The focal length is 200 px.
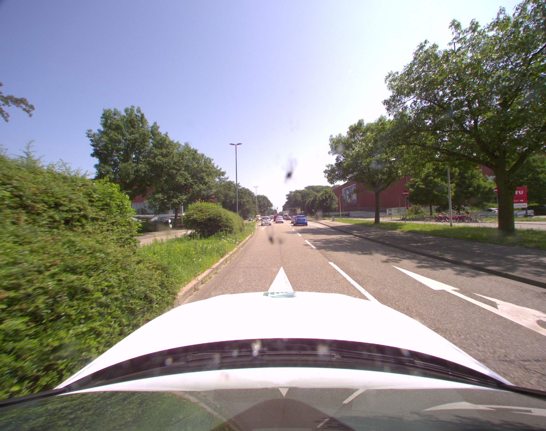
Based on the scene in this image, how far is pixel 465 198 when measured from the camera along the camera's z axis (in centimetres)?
3131

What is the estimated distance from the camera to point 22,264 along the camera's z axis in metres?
1.58

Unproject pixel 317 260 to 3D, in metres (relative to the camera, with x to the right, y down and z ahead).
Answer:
(1.42, 1.56, 7.05)

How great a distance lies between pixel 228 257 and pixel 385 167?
17.7 metres

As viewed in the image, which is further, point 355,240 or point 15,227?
point 355,240

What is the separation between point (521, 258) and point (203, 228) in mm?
12031

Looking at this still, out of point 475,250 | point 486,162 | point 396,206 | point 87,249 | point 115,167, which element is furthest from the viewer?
point 396,206

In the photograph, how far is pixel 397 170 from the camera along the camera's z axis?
14645 mm

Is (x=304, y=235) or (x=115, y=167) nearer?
(x=304, y=235)

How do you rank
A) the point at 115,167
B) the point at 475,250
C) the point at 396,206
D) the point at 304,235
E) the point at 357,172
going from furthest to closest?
the point at 396,206 > the point at 115,167 > the point at 357,172 > the point at 304,235 > the point at 475,250

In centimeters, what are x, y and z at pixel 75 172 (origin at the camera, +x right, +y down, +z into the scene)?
(-324, -66, 329)

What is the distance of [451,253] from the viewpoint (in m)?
6.80

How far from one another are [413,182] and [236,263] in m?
33.3

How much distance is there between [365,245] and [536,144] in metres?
7.96

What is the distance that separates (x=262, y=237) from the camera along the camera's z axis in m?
14.5

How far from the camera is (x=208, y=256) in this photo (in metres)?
6.32

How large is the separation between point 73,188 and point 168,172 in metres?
24.6

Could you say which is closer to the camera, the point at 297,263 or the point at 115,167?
the point at 297,263

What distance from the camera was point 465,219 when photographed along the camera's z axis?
18.9 metres

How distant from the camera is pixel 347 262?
6.42 m

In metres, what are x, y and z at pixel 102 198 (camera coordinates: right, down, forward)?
(-2.97, -0.27, 3.47)

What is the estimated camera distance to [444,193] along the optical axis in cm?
2780

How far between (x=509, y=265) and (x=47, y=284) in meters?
8.46
